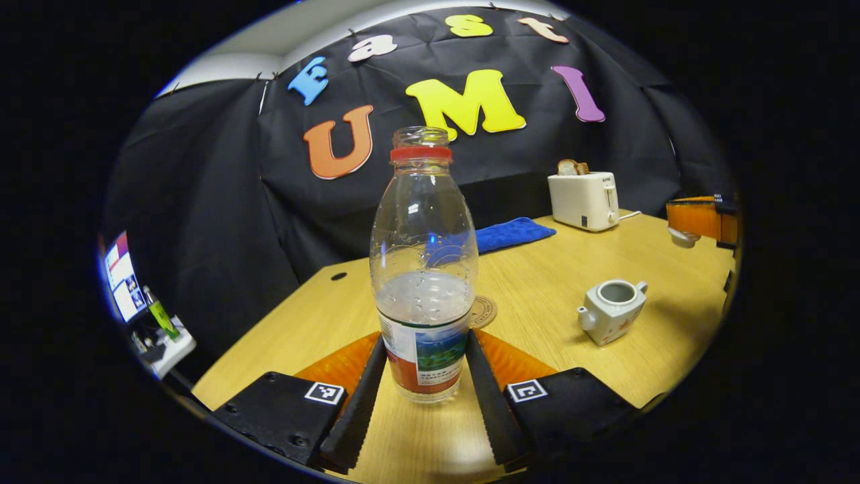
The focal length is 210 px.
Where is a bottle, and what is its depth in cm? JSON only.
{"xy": [422, 236], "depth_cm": 8.7}
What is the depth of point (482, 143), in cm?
55.7
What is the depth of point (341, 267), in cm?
65.4
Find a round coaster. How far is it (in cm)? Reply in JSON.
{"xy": [485, 308], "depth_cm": 28.3}
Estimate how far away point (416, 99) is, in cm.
53.8
